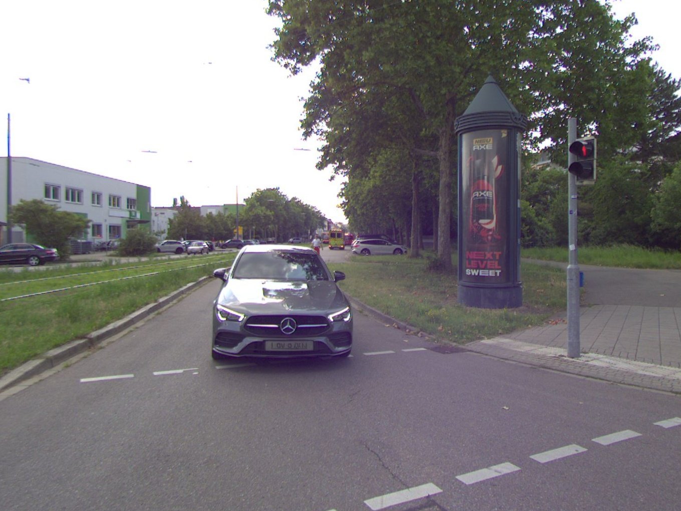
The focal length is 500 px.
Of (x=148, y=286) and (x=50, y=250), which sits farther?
(x=50, y=250)

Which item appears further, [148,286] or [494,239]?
[148,286]

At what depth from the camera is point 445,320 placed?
8.94 meters

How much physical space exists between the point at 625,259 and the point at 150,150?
33400mm

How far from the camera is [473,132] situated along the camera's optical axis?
1146 cm

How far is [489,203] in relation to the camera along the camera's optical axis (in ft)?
37.1

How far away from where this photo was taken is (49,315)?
9.19 metres

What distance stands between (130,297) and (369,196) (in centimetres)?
2997

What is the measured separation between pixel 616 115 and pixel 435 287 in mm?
8938

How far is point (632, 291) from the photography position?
48.4 ft

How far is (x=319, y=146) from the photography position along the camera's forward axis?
78.0ft

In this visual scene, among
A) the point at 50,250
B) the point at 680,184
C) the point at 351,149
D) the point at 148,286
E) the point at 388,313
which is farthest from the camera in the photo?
the point at 50,250

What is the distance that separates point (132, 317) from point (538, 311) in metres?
8.46

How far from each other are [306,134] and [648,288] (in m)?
13.9

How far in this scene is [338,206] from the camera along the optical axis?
65579 mm

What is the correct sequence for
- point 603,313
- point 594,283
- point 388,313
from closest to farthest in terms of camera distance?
1. point 388,313
2. point 603,313
3. point 594,283

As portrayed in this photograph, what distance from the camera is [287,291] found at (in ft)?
21.1

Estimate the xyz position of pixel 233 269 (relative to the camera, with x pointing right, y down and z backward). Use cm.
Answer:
(-155, 19, -727)

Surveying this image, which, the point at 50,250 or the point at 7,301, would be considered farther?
the point at 50,250

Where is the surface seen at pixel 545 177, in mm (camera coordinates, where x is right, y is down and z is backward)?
(28780, -10563, -68753)

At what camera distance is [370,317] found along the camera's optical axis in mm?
10313

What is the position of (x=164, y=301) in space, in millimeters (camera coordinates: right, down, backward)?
(-3963, 1009, -11432)

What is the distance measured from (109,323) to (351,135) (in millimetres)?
15092
